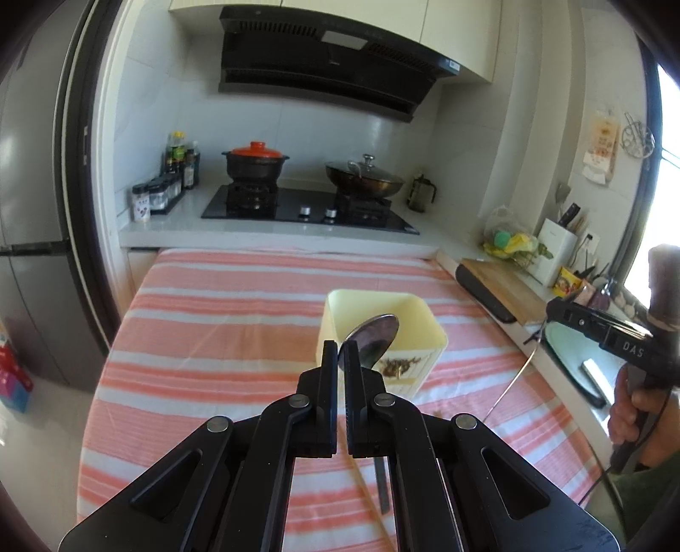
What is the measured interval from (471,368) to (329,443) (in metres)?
0.497

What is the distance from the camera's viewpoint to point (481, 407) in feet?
1.247

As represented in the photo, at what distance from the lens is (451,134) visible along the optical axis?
103.5 centimetres

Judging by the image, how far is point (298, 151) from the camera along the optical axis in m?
1.097

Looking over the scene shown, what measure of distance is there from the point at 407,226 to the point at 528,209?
54.6 cm

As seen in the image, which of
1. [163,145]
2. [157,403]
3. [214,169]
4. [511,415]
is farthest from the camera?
[214,169]

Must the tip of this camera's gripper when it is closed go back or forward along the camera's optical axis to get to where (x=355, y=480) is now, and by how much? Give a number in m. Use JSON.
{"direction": "forward", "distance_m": 0.129}

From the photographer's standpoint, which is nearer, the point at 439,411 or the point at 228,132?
the point at 439,411

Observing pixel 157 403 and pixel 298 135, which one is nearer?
pixel 157 403

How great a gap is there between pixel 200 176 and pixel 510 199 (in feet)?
4.571

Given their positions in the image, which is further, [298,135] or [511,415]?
[298,135]

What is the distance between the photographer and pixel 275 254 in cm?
69.7

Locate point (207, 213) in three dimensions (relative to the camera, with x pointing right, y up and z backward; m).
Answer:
(-0.397, 0.205, -0.711)

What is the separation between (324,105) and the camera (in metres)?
0.998

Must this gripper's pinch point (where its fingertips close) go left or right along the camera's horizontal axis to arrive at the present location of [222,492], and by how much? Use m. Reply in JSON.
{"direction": "left", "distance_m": 0.030}

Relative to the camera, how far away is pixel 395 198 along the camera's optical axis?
1.332 m

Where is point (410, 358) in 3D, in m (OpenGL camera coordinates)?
(0.092, -0.099, -0.315)

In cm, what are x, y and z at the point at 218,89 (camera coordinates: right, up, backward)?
(-48.7, 77.9, -77.5)

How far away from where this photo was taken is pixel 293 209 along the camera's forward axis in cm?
87.9

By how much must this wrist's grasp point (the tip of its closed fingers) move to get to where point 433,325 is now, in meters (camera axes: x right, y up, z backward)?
(0.142, -0.032, -0.239)

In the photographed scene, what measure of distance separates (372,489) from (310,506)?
8.1cm

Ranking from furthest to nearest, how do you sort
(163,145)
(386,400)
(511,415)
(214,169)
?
1. (214,169)
2. (163,145)
3. (511,415)
4. (386,400)

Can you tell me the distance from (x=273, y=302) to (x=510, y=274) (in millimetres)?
750

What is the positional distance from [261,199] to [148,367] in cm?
68.8

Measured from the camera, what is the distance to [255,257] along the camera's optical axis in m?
0.659

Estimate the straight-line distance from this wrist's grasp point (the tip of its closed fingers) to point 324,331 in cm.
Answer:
24.4

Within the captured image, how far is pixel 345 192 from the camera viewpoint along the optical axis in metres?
0.997
